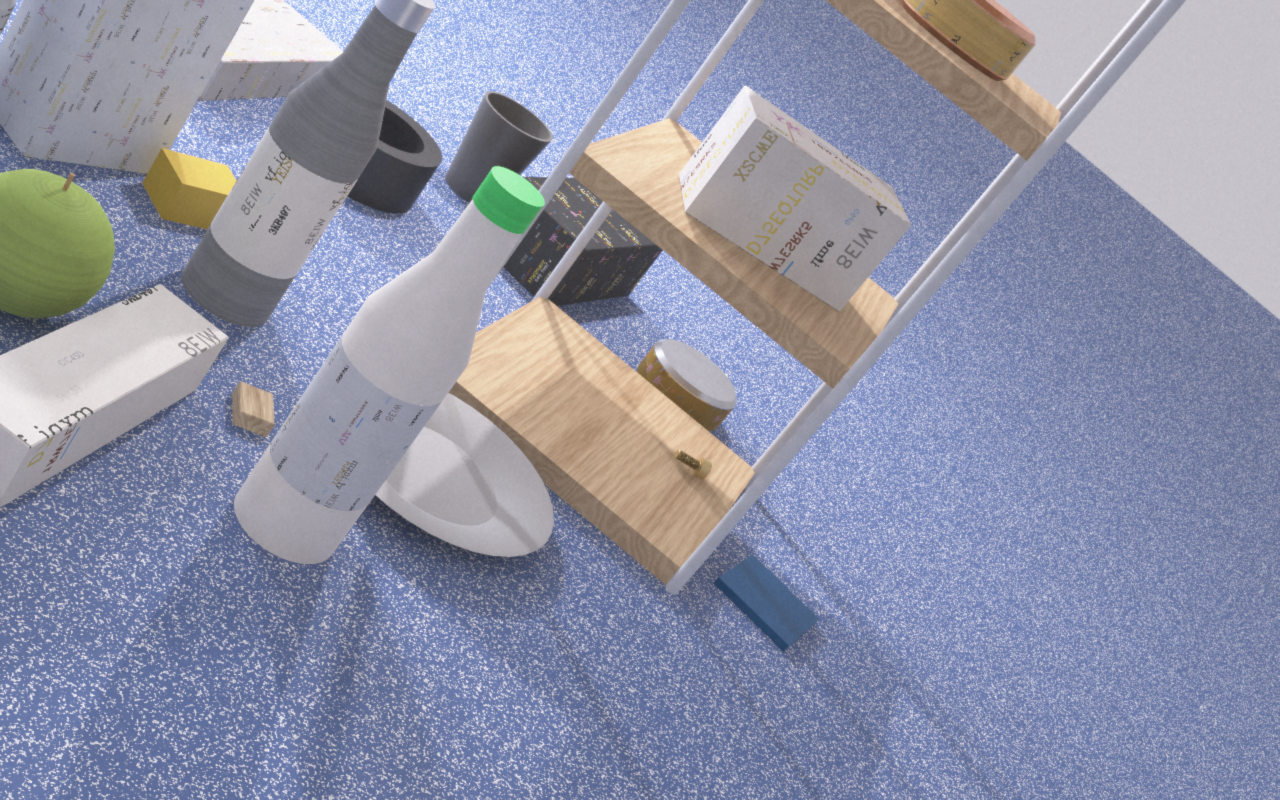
Is the box at (792,200)'s width under 0.06 meters? (yes/no)
=> No.
Check whether the bottle at (382,382) measures more than 0.04 meters from side to side. (yes/no)
=> Yes.
how long the bottle at (382,382) is?
=> Roughly 0.236 meters at its longest.
